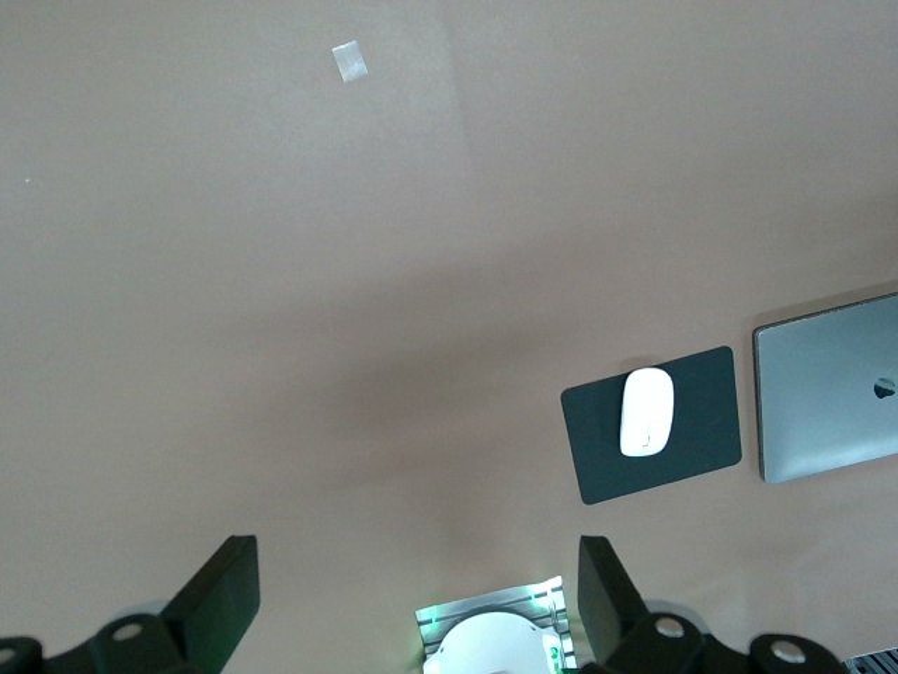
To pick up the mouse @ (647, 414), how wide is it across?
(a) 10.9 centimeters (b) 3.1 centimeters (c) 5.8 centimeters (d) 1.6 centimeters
c

